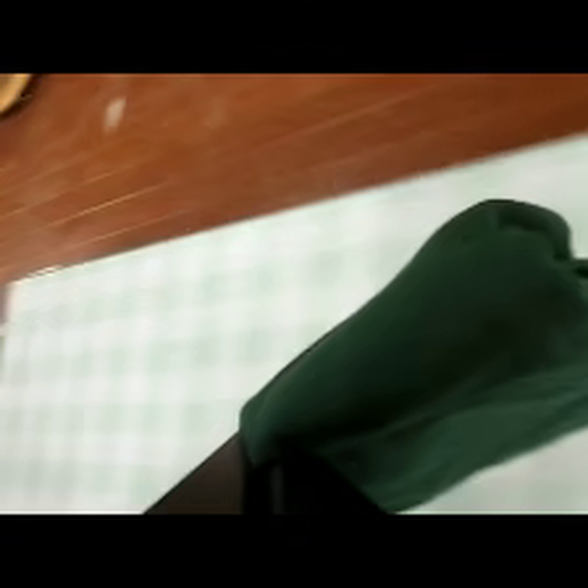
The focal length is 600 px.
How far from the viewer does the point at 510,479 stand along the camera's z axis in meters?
0.504

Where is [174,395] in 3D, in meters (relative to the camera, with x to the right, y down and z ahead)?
(-0.103, 0.088, 0.769)

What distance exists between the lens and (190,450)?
0.736m

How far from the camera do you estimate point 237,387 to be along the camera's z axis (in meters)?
0.706

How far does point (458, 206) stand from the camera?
583 mm

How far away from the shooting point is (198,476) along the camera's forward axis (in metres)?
0.148

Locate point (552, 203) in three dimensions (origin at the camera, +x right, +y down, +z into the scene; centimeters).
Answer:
(25.7, -10.7, 52.3)

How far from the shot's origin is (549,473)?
48.9 cm

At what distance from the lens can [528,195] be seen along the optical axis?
539 mm

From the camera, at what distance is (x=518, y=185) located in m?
0.549

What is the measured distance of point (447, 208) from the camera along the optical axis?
0.588 m
